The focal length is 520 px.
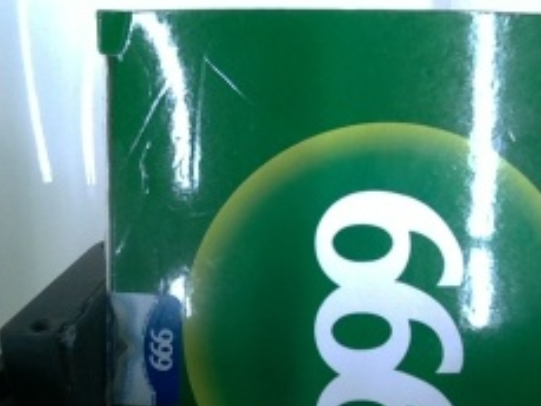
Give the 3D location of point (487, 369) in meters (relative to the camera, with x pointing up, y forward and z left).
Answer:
(-0.024, 0.070, -0.031)

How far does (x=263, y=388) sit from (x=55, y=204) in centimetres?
18.2

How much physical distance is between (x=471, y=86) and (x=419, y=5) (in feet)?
0.650

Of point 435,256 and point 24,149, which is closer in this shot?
point 435,256

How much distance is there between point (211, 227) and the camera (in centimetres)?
7.4

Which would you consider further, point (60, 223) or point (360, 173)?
point (60, 223)

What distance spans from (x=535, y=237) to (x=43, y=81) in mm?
216

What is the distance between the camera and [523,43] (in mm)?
69

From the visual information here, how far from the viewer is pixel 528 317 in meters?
0.070

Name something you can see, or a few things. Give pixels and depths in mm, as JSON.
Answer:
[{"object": "green box", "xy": [376, 265], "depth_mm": 71}]

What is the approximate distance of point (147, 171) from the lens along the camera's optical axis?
7.5 centimetres

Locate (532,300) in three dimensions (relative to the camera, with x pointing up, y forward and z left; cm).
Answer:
(-1.4, 7.0, -3.8)

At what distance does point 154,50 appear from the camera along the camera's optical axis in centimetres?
7.4

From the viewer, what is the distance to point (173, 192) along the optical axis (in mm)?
74

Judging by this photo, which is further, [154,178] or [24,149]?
[24,149]

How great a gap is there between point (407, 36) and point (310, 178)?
0.024 m

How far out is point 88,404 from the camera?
0.233 feet

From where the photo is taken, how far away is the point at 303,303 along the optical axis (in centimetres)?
7.2
